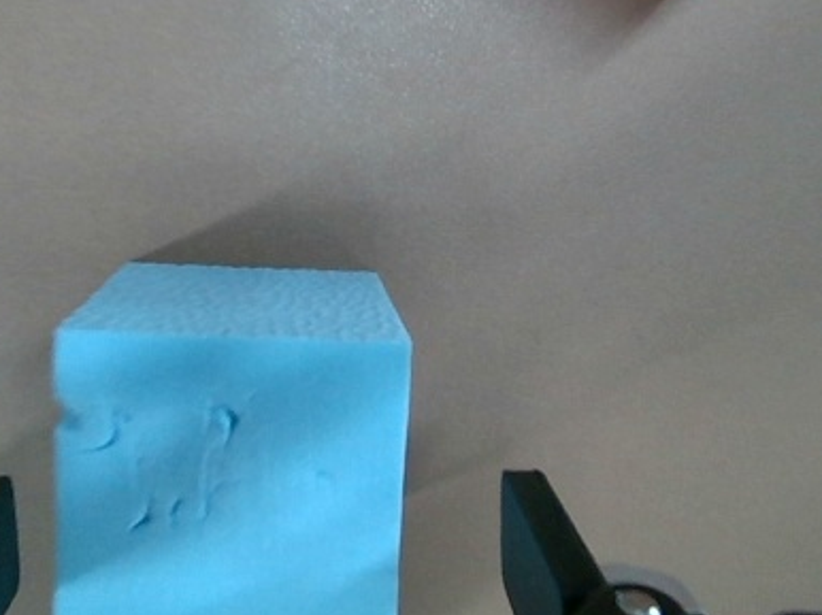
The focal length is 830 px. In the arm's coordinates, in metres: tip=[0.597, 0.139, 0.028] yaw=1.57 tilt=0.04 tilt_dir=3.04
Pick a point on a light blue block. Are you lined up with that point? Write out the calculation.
Light blue block: pixel (235, 396)
Going straight down, the gripper lands at: (259, 488)
Offset right in the picture ≈ -0.002 m
Offset up in the picture ≈ 0.027 m
Picture right, in the arm's axes = (cos(yaw), sin(yaw)) = (cos(1.57), sin(1.57)) = (0.001, 1.000)
Picture up, in the arm's axes = (-sin(yaw), cos(yaw)) = (-1.000, 0.001)
Move = offset right × picture right + offset up × picture up = -0.002 × (0.001, 1.000) + 0.027 × (-1.000, 0.001) = (-0.027, -0.002) m
New position = tip + move = (0.597, 0.139) + (-0.027, -0.002) = (0.570, 0.137) m
Length of the move = √((-0.027)² + (-0.002)²) = 0.027 m
Lined up (within 0.02 m)? 0.027 ≥ 0.02, so no
